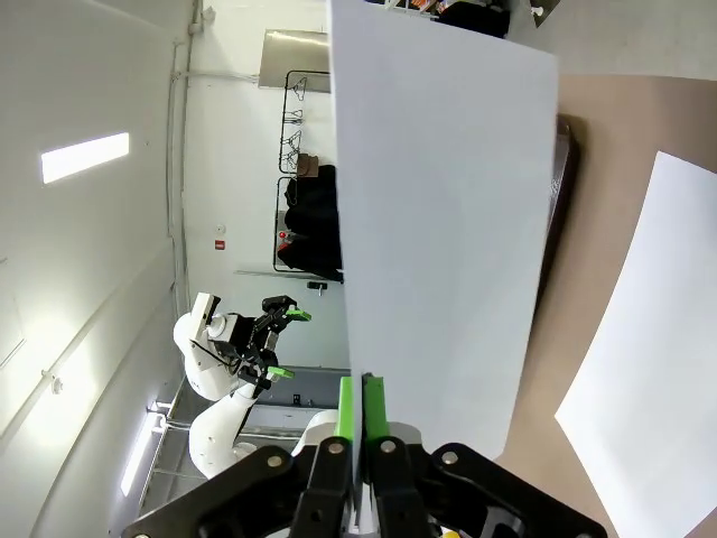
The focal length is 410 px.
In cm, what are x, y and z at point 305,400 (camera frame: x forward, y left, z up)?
(511.7, 73.5, -156.4)

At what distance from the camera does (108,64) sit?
222.0 centimetres

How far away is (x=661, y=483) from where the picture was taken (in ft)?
0.745

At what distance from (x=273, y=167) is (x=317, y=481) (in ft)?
13.928

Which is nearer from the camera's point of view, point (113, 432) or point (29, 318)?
point (29, 318)

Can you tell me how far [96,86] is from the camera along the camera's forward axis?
7.067 ft

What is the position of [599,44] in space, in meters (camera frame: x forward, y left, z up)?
(1.320, -1.038, 1.031)

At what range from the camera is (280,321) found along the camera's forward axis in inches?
25.10

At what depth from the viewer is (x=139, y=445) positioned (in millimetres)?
3140

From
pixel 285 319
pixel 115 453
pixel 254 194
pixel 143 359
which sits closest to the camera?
pixel 285 319

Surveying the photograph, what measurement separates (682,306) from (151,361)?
416.7 centimetres

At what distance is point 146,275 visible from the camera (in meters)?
3.397

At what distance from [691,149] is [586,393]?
252mm

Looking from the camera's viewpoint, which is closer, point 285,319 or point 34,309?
point 285,319

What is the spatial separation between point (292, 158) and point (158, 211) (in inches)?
57.81

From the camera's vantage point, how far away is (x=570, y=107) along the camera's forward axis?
1.279ft

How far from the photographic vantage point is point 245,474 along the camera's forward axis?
0.291 feet

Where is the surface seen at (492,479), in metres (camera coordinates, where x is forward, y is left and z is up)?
(0.086, -0.032, -0.048)

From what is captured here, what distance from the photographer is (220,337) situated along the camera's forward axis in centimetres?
62.9

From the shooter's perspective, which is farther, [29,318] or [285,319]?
[29,318]

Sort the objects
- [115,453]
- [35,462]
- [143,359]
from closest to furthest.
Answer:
[35,462], [115,453], [143,359]

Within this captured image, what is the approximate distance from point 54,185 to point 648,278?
2.709 metres

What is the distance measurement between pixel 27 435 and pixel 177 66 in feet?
11.486
